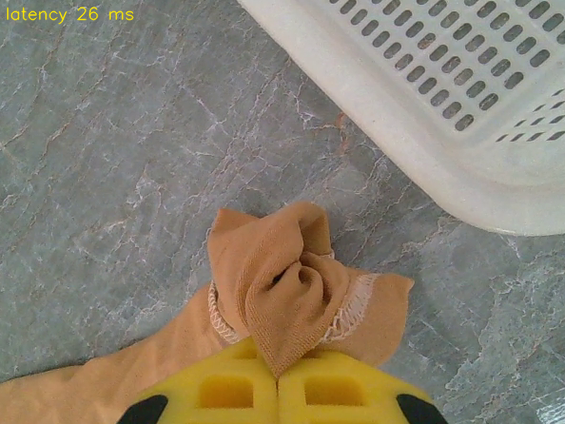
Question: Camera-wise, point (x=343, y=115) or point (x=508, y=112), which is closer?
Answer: Point (x=508, y=112).

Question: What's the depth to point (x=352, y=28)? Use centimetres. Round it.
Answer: Around 22 centimeters.

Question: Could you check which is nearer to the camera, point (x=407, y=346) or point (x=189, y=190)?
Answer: Point (x=407, y=346).

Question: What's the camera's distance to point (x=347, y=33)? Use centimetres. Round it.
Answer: Around 22 centimeters.

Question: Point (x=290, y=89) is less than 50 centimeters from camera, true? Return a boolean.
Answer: True

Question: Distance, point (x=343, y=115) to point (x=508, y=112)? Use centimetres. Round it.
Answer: Around 9 centimeters.

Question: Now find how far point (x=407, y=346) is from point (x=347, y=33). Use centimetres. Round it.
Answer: Around 18 centimeters.

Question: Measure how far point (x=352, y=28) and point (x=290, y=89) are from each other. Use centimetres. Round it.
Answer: Around 5 centimeters.

